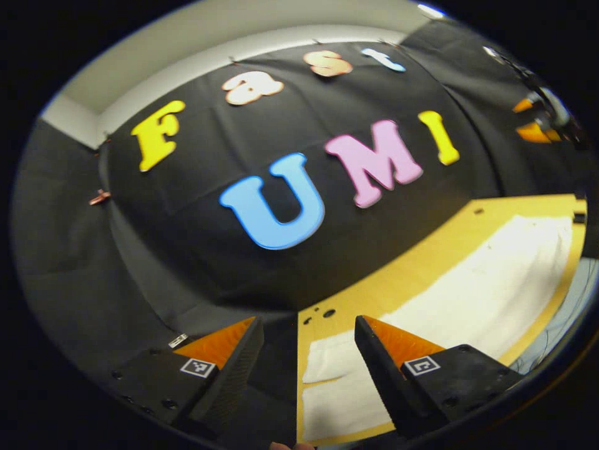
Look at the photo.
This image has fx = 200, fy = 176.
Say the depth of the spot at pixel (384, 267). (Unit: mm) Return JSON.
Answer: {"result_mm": 849}
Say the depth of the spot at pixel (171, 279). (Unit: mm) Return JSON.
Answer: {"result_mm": 658}
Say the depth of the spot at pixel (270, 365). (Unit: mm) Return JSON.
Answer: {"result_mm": 660}
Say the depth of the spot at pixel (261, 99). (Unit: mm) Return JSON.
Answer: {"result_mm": 604}
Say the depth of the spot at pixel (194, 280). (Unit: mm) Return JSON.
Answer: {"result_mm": 682}
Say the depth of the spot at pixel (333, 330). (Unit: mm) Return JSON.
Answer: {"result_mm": 581}
